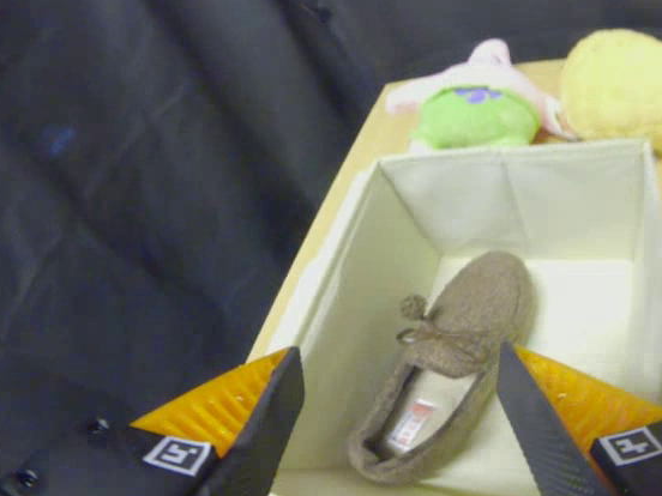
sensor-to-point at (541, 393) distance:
10.1 cm.
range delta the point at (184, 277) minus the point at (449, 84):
32.2 cm.
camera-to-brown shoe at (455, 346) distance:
26.5 cm.
